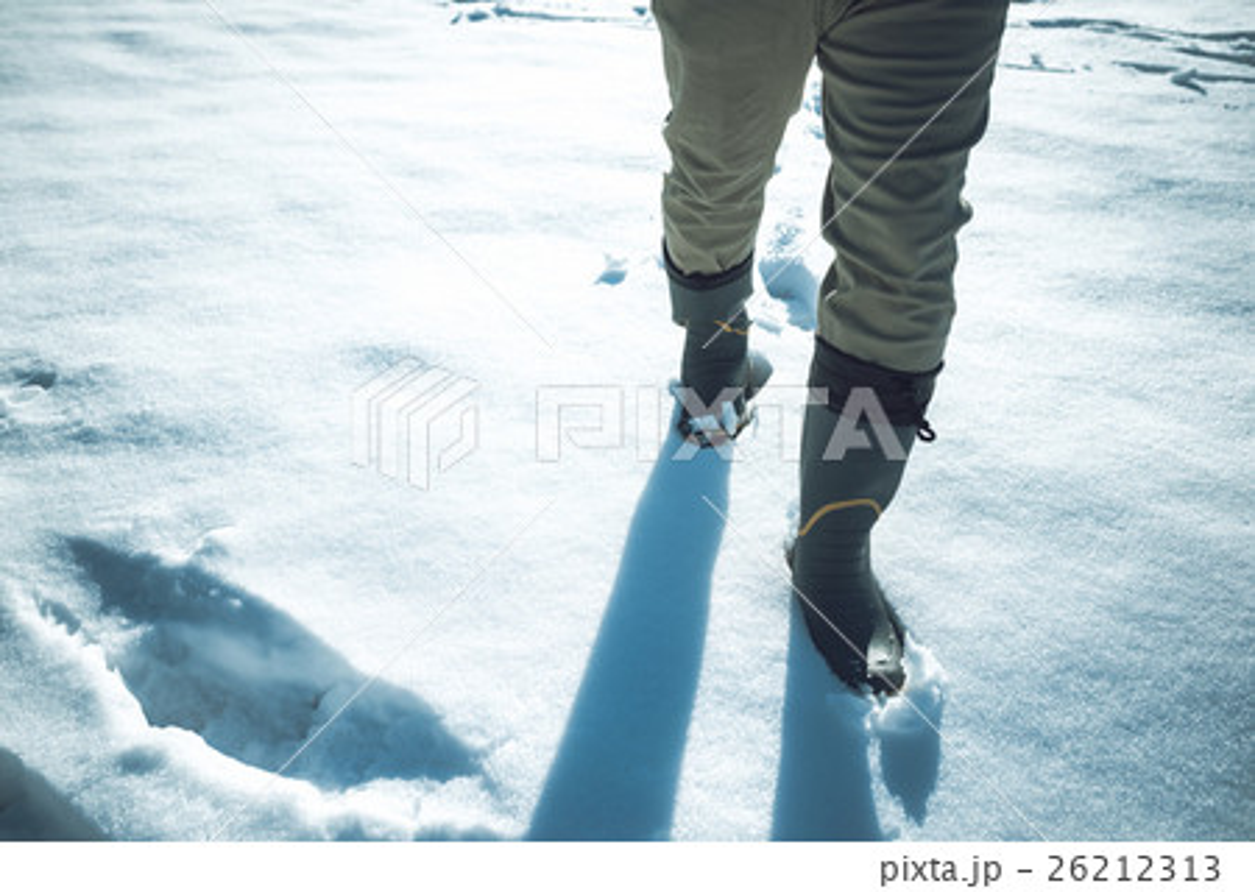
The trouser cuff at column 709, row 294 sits 1.4 m from the camera.
